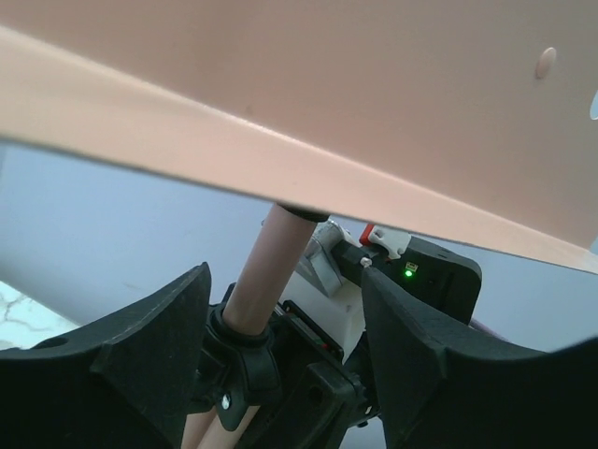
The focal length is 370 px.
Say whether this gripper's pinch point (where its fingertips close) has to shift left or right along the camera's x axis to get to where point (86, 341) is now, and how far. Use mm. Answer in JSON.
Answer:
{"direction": "left", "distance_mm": 37}

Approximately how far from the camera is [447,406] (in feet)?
0.21

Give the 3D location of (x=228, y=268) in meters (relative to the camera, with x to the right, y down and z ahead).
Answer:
(-0.106, 0.057, 0.529)

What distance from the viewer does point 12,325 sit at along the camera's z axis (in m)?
0.49

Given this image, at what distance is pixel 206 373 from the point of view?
0.489ft

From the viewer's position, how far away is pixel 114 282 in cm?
56.9

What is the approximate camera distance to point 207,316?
145 mm

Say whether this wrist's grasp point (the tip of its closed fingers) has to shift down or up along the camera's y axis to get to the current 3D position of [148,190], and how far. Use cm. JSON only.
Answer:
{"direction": "up", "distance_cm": 7.5}

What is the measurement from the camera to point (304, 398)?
15.6cm

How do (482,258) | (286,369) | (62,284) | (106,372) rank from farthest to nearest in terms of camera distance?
(62,284)
(482,258)
(286,369)
(106,372)

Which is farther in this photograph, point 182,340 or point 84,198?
point 84,198

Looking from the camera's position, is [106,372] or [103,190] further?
[103,190]

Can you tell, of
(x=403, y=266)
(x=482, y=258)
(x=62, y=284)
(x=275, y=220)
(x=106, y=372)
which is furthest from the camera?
(x=62, y=284)

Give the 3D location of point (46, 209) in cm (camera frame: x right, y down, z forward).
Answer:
(-39.9, -3.1, 56.4)

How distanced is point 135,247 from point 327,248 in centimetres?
46.4

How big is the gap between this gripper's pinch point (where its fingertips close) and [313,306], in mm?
48

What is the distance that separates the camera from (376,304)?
122 millimetres

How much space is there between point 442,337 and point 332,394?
3.37 inches

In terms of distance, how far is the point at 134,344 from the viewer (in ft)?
0.27

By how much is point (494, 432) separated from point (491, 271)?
0.48 m

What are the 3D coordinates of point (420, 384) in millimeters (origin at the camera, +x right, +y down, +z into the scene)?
(25, 33, 77)

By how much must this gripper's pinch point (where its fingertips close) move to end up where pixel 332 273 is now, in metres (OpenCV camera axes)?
(0.021, 0.002, 0.023)

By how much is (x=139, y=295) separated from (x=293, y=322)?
0.46 m

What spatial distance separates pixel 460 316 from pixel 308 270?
0.334 ft

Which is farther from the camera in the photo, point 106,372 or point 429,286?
point 429,286

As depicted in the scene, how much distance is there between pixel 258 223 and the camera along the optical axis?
50.6 centimetres

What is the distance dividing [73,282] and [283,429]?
0.56 meters
